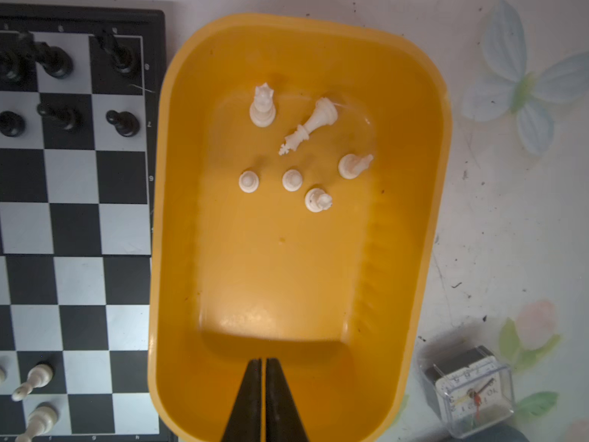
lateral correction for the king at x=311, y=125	Right
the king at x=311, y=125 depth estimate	18.8 cm
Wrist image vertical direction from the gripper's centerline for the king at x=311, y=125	Up
